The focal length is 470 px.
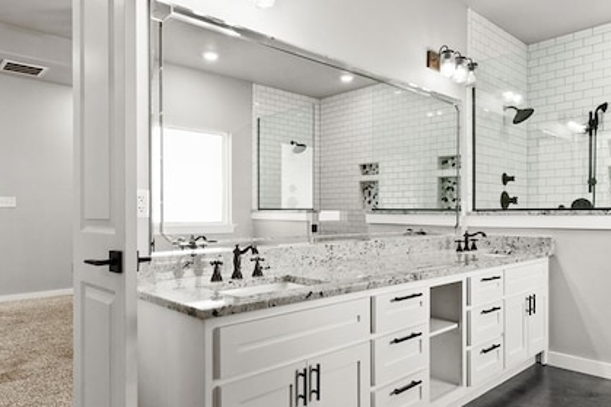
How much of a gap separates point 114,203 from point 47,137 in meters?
5.03

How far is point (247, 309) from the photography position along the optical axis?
1544 mm

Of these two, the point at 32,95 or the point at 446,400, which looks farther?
the point at 32,95

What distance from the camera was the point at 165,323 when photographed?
5.33 feet

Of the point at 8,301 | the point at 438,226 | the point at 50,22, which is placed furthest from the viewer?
the point at 8,301

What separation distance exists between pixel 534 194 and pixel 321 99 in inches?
107

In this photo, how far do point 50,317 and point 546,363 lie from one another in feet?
14.7

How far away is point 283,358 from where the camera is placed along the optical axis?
165cm

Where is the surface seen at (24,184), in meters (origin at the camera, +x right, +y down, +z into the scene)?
(-3.30, -0.22, 5.57)

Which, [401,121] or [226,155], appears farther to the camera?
[401,121]

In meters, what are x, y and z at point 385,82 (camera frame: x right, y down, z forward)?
(0.55, -0.83, 3.24)

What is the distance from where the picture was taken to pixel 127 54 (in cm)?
140

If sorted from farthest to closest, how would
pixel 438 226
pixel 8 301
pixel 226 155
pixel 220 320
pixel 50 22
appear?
pixel 8 301 > pixel 50 22 > pixel 438 226 > pixel 226 155 > pixel 220 320

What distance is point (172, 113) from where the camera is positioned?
2.12 m

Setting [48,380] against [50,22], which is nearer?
[48,380]

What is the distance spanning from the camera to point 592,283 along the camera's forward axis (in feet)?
10.8

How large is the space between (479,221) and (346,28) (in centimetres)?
192

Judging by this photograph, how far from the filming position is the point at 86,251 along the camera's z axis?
1.63 meters

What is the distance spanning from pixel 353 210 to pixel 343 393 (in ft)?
4.29

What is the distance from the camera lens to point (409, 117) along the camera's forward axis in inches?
136

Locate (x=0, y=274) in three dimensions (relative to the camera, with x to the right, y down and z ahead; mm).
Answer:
(-3464, 817, 5375)

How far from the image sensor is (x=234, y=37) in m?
2.36

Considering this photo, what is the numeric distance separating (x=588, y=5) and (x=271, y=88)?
3.13 meters
